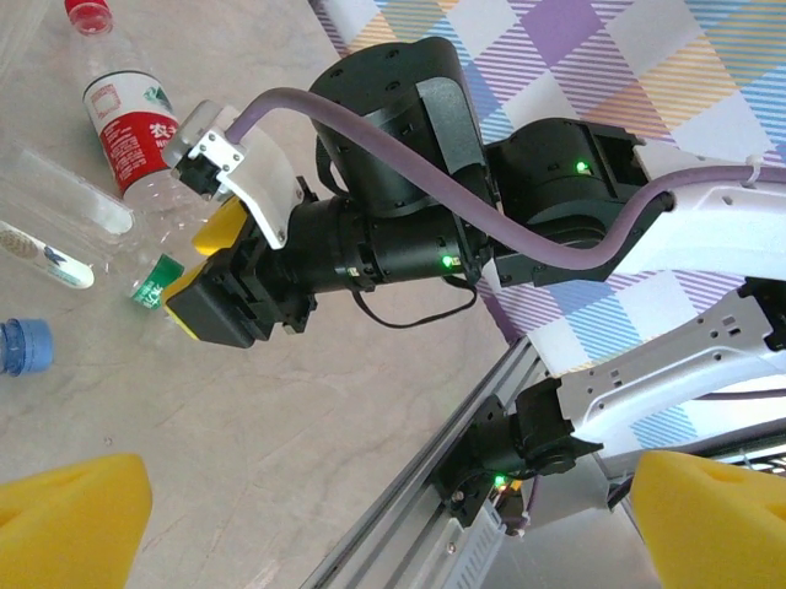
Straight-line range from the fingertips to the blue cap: 26.0 cm.
